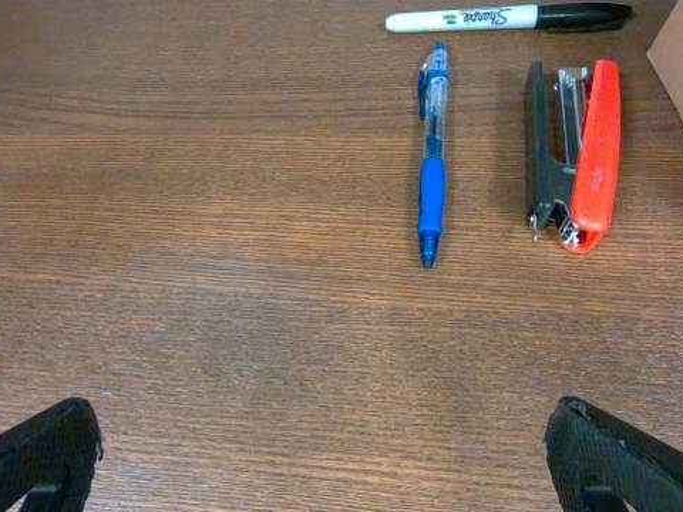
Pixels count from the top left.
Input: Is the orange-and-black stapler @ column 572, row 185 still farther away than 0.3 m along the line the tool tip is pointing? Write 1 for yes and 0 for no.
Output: 0
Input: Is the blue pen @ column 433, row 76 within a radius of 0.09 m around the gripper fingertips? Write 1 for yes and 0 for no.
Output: 0
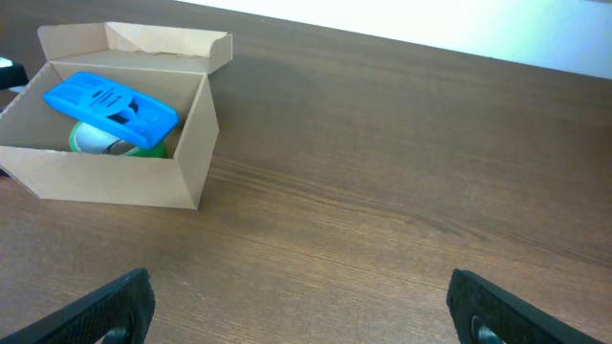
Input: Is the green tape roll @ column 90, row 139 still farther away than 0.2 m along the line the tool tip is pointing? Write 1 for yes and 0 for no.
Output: 1
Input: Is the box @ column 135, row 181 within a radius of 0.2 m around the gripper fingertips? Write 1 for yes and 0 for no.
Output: 0
